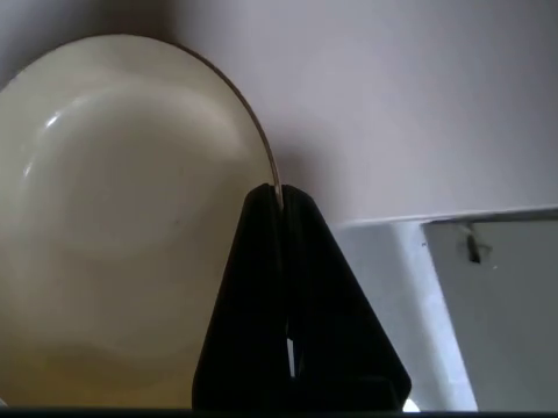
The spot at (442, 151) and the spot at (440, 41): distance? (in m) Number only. 0.051
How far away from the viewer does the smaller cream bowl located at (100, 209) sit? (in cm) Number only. 17.2
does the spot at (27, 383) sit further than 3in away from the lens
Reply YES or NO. YES
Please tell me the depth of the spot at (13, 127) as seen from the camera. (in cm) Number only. 16.4
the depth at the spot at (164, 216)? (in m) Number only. 0.171
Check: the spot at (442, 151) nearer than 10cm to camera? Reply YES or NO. NO
